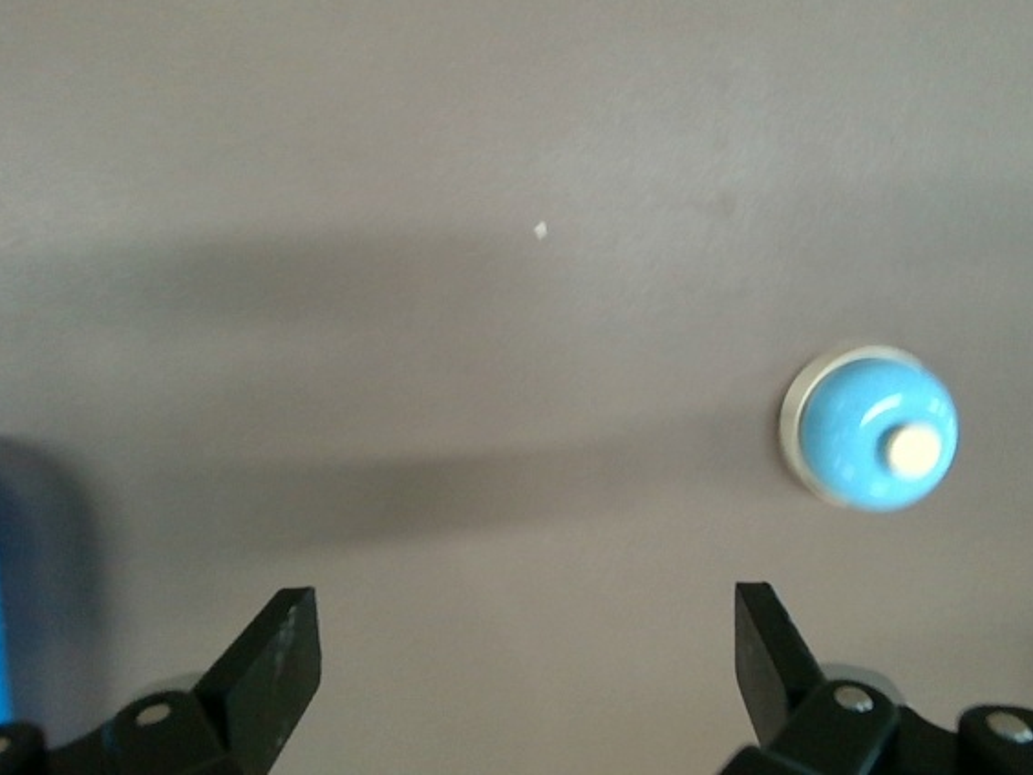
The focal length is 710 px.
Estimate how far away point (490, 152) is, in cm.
25.7
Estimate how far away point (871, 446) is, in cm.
25.4
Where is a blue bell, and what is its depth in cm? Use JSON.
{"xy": [869, 430], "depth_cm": 25.4}
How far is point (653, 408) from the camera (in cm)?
28.0
